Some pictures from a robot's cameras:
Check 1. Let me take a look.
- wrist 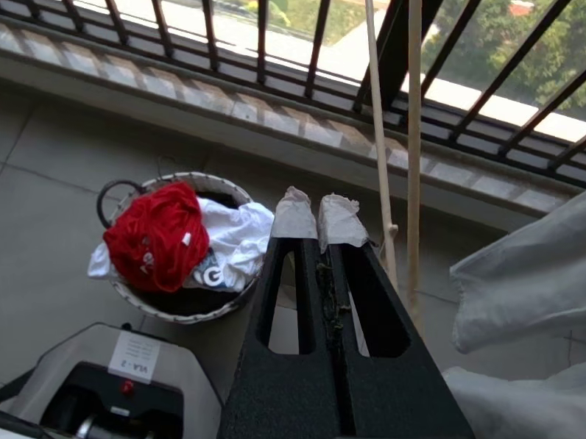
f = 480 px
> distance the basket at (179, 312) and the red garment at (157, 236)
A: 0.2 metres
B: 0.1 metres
A
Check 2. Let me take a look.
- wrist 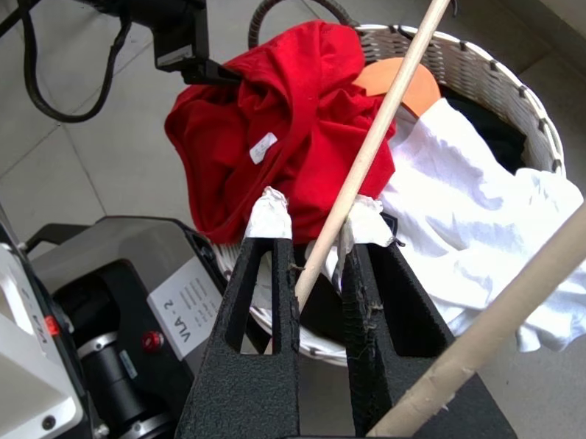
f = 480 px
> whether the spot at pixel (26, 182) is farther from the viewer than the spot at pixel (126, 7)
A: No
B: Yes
B
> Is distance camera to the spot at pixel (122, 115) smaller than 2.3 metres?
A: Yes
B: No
A
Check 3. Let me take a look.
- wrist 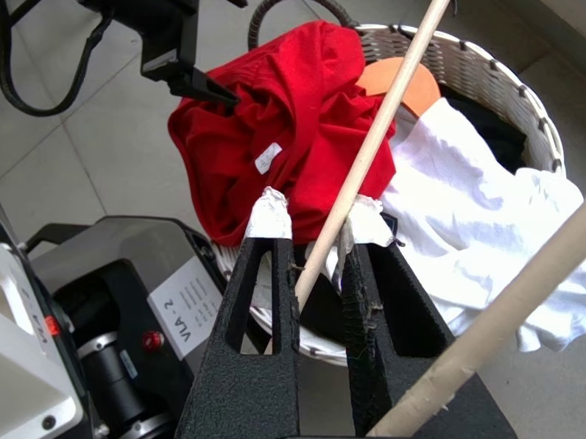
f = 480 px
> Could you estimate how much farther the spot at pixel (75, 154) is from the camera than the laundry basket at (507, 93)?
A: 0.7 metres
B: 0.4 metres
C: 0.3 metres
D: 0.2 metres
A
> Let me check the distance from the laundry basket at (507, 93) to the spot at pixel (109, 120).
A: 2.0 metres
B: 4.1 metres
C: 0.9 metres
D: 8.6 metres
C
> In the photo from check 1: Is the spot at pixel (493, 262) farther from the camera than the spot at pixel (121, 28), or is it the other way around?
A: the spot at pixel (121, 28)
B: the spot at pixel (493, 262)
A
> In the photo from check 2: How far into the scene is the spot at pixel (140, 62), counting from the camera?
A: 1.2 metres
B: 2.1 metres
A
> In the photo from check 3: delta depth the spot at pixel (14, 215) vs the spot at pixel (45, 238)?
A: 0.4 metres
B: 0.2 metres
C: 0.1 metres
A
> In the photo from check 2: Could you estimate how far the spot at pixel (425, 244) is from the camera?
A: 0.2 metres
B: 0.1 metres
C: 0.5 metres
C
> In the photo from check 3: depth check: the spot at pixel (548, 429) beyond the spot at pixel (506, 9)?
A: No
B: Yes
A
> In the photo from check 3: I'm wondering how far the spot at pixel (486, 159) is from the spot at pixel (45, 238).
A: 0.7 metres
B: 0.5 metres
A
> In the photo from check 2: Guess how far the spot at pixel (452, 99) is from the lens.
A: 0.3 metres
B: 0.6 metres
B
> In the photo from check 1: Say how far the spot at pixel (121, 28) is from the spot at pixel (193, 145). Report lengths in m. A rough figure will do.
0.4 metres
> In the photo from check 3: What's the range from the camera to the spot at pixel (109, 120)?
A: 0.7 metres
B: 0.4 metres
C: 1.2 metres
C
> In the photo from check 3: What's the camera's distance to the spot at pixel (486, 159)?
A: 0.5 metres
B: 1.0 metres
A
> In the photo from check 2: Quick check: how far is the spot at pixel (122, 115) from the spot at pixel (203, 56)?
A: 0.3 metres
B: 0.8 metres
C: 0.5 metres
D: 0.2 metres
B
